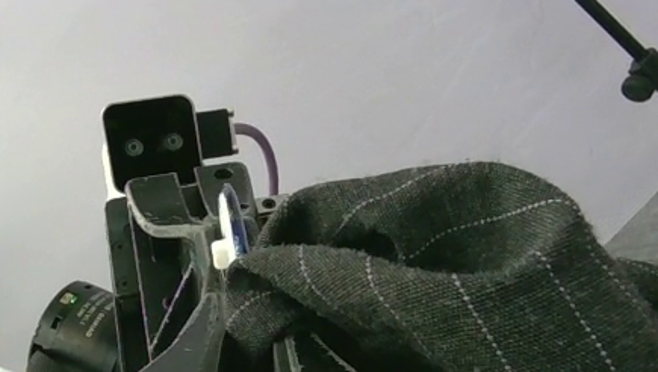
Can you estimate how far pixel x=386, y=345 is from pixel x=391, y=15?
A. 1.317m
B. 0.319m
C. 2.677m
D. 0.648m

D. 0.648m

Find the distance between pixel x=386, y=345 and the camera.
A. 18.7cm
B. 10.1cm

B. 10.1cm

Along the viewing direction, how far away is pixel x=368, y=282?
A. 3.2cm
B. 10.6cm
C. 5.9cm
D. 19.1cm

B. 10.6cm

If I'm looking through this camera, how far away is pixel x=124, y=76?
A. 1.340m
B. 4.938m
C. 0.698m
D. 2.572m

C. 0.698m

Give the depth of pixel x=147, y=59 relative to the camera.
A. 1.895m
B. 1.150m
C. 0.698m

C. 0.698m

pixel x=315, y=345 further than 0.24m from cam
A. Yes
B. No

B. No

